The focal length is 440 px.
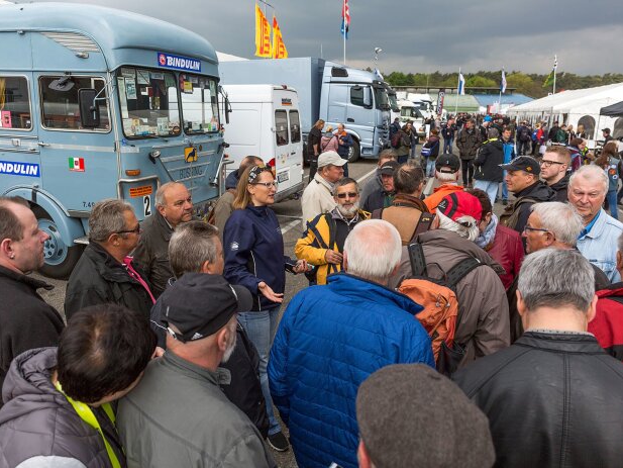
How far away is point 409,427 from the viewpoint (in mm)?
862

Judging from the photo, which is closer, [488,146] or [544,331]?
[544,331]

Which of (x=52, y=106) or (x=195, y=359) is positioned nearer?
(x=195, y=359)

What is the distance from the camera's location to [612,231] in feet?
11.3

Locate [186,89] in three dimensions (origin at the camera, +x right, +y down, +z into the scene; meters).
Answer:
(-1.93, -2.23, 6.83)

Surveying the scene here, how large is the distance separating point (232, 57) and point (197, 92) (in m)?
12.3

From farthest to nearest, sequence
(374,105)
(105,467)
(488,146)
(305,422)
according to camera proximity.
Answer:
(374,105) > (488,146) > (305,422) > (105,467)

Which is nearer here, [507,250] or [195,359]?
[195,359]

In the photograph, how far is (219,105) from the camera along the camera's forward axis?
788 cm

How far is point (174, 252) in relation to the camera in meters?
2.29

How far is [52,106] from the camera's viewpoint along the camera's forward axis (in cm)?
582

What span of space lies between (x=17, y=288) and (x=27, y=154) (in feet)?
15.8

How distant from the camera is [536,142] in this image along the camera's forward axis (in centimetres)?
2331

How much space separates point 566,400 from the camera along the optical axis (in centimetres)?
141

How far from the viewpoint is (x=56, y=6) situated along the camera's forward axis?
556cm

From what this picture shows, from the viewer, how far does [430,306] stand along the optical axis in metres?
2.13

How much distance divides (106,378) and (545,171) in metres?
4.68

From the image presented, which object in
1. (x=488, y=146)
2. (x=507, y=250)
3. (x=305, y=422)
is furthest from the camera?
(x=488, y=146)

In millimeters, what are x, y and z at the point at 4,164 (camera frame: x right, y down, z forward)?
(-4202, -954, 6064)

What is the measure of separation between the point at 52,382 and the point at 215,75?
23.2 ft

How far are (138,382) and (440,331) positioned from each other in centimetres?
143

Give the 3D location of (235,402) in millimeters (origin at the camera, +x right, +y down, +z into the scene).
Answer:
(-339, 755, 1982)

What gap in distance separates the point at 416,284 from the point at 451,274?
25cm
